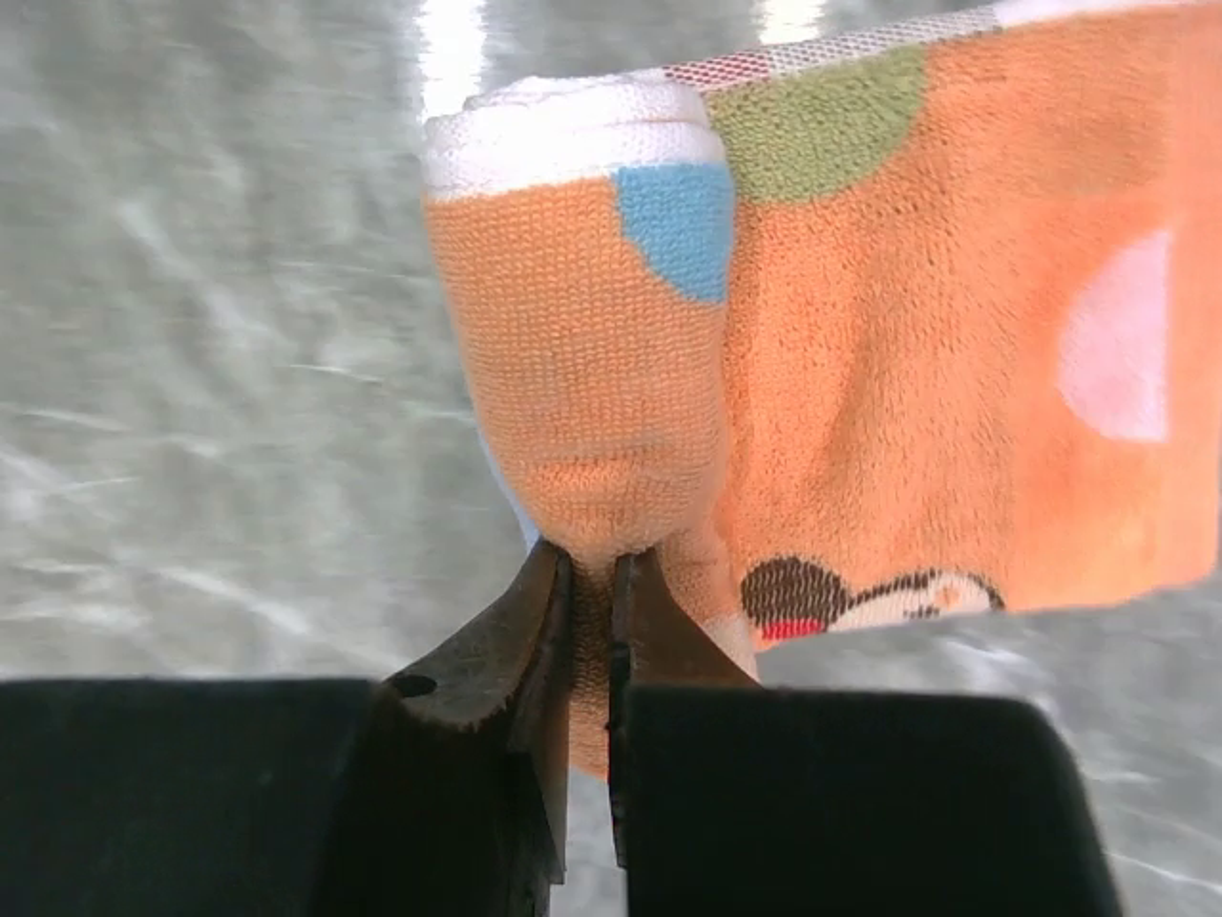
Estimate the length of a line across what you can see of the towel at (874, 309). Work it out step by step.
Actual size ≈ 12.2 cm
Edges: (804, 42), (955, 615)
Apparent size = √((955 − 804)² + (615 − 42)²) = 593 px
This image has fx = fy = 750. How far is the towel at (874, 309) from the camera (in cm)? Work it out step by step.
Distance from the camera = focal length × actual size ÷ apparent size = 750 × 12.2 ÷ 593 = 15.4 cm
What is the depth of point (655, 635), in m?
0.09
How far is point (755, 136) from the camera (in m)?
0.14
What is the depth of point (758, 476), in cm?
15.6
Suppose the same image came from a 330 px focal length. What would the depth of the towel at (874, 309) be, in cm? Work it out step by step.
Distance from the camera = focal length × actual size ÷ apparent size = 330 × 12.2 ÷ 593 = 6.8 cm
